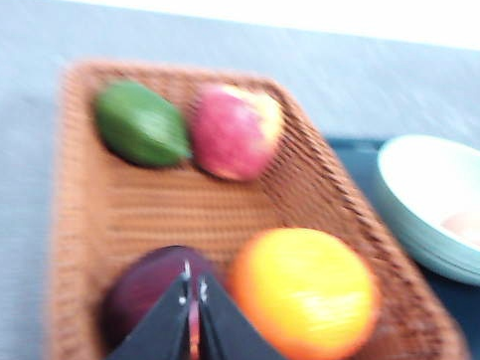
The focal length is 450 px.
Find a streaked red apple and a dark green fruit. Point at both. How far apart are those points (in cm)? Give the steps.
Streaked red apple: at (238, 122), depth ≈ 33.1 cm
Dark green fruit: at (140, 125), depth ≈ 33.8 cm
Offset across the image ≈ 7.2 cm
Depth offset = 33.8 - 33.1 = 0.7 cm
Distance = sqrt(offset across the image^2 + depth offset^2) = sqrt(7.2^2 + 0.7^2) = 7.2 cm
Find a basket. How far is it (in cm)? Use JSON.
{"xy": [118, 210], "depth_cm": 32.6}
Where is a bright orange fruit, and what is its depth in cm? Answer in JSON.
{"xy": [299, 283], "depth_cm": 22.7}
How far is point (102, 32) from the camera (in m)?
0.588
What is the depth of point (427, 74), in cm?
69.1
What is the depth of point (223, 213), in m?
0.345
